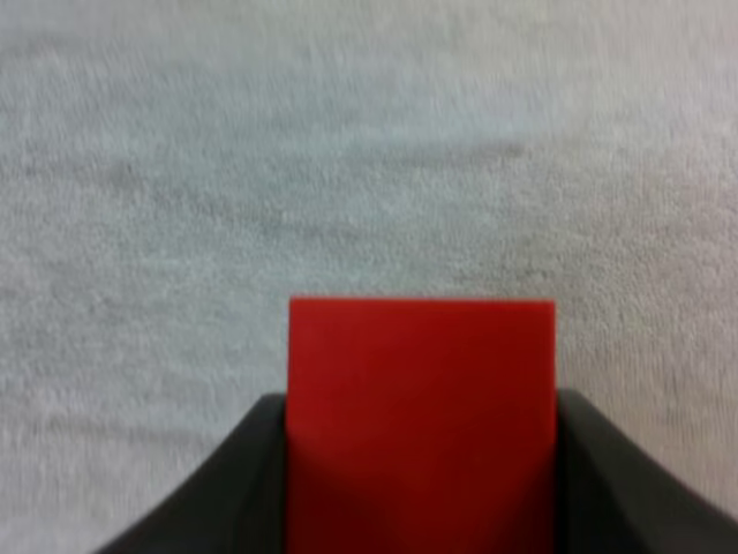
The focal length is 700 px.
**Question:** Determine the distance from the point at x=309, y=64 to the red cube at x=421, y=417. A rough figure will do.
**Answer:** Approx. 0.29 metres.

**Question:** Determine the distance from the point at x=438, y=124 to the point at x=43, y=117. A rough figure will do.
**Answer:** Approx. 0.20 metres.

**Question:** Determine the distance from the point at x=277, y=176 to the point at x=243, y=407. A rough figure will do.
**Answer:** Approx. 0.12 metres.

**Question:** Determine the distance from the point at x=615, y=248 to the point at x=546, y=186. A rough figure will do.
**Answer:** Approx. 0.05 metres.

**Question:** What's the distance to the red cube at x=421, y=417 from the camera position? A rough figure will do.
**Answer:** Approx. 0.11 metres.

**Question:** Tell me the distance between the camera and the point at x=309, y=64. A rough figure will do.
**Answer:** Approx. 0.37 metres.

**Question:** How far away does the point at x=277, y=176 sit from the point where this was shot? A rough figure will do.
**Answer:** Approx. 0.36 metres.

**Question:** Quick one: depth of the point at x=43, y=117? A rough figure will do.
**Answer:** Approx. 0.36 metres.

